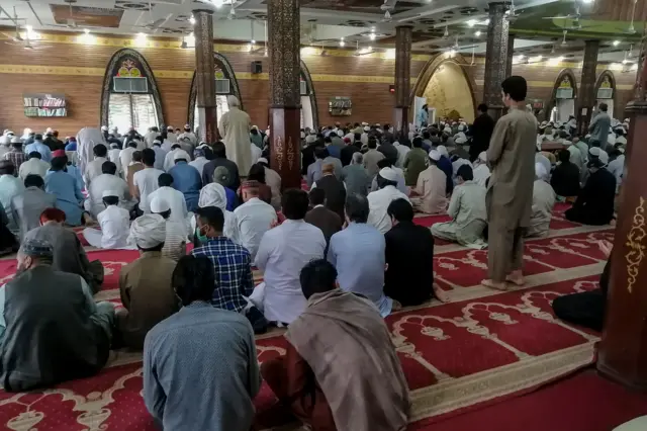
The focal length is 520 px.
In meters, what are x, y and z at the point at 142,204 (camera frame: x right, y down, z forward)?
(-1.76, -0.10, 5.03)

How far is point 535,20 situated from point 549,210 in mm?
8688

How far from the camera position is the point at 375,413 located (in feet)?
6.44

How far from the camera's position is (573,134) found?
14680 mm

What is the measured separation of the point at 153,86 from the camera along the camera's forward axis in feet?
44.0

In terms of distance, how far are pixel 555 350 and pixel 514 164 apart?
51.9 inches

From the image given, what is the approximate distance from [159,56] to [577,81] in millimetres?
16659

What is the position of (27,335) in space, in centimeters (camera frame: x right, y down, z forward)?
(-136, 55, 240)

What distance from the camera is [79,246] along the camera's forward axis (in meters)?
3.51

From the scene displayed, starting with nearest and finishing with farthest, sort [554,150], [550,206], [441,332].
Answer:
[441,332], [550,206], [554,150]

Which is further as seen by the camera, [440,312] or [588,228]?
[588,228]

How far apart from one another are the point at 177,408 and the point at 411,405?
107cm

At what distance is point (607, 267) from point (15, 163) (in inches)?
272

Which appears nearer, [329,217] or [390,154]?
[329,217]

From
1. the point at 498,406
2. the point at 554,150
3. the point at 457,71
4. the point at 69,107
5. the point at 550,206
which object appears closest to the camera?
the point at 498,406

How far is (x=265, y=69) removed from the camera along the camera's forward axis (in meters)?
14.7

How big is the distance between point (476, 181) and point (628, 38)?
11.8m

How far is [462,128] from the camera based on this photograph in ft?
44.5

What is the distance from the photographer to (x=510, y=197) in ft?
12.0

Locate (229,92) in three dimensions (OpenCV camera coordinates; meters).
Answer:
(-2.59, -3.40, 14.39)

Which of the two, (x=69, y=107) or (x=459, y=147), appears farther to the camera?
(x=69, y=107)

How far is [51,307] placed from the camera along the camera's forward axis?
7.86 feet

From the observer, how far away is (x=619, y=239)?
2.47m
